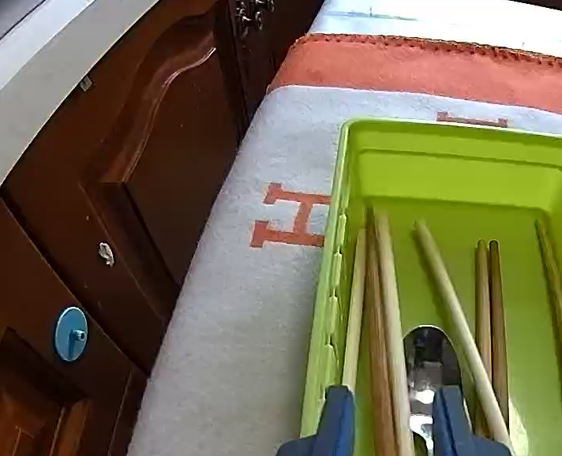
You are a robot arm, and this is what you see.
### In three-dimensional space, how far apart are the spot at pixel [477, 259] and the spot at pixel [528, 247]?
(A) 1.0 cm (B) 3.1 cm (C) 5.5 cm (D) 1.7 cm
B

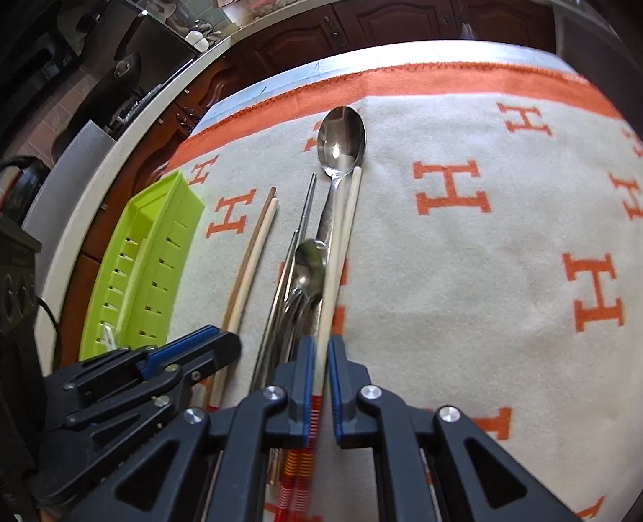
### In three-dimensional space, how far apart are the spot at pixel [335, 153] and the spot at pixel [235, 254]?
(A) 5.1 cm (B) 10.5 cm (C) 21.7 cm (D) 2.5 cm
B

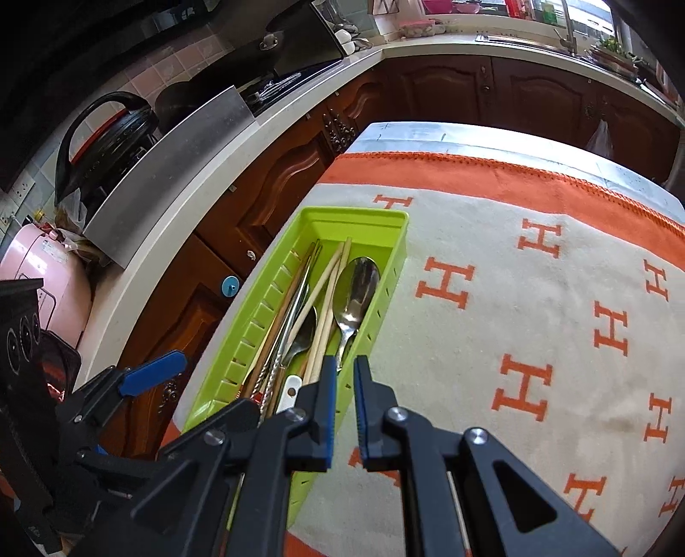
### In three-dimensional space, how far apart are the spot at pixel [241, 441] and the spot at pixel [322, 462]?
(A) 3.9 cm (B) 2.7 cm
B

